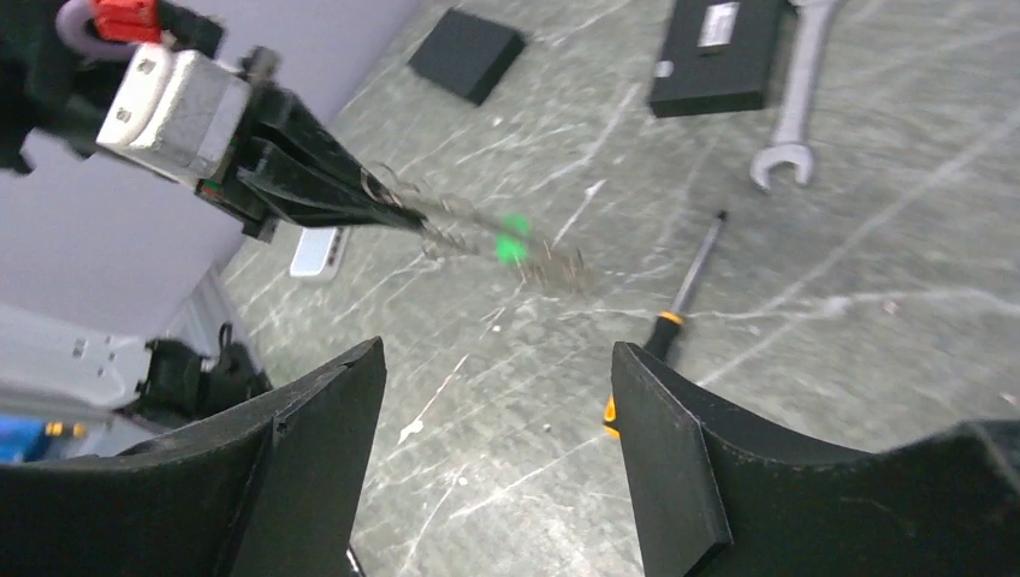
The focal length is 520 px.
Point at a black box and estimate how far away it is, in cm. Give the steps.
Position in the image: (710, 77)
Endpoints: (660, 58), (774, 58)
Span in the image = 774 - 660 = 114 px
Actual span: about 9.9 cm
Depth = focal length * actual span / span in the image = 520 * 9.9 / 114 = 45.2 cm
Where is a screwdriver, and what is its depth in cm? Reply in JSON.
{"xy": [668, 329], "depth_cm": 40.1}
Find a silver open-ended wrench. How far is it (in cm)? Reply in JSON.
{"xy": [788, 150], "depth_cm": 41.1}
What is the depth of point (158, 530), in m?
0.06
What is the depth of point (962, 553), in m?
0.04
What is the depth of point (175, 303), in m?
0.85
